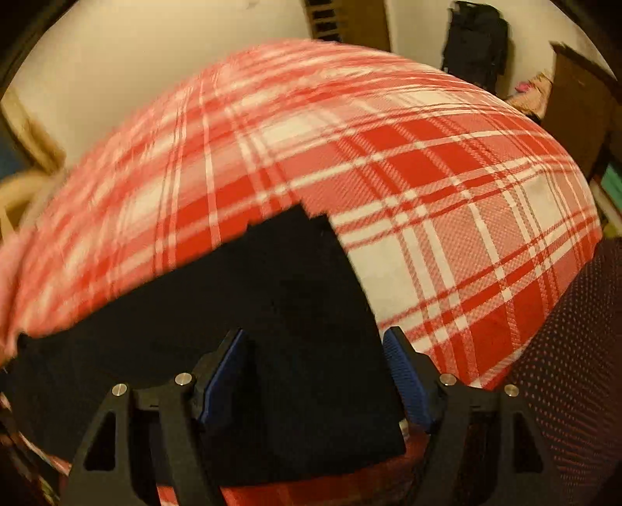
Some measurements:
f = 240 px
20 centimeters: is the spot at 468,322 farther than that from the camera?
(A) Yes
(B) No

B

20 centimeters: is the spot at 231,351 farther than that from the camera?
(A) No
(B) Yes

A

3.5 centimeters: is the spot at 421,377 farther than that from the camera?
(A) No
(B) Yes

B

20 centimeters: is the spot at 449,259 farther than that from the camera?
(A) No
(B) Yes

A

4.1 centimeters: is the spot at 477,364 farther than that from the camera?
(A) No
(B) Yes

B

8.2 centimeters: is the spot at 156,366 farther than that from the camera?
(A) No
(B) Yes

B

